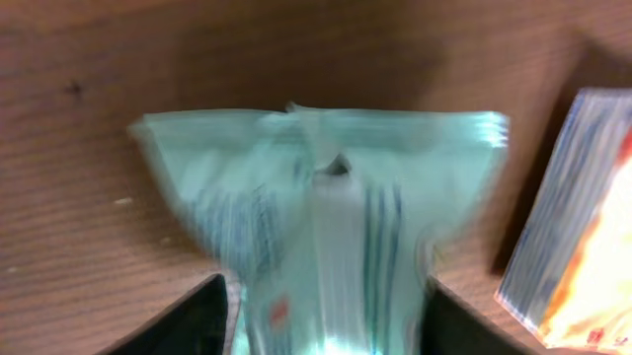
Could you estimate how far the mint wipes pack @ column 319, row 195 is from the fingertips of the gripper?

0.032 meters

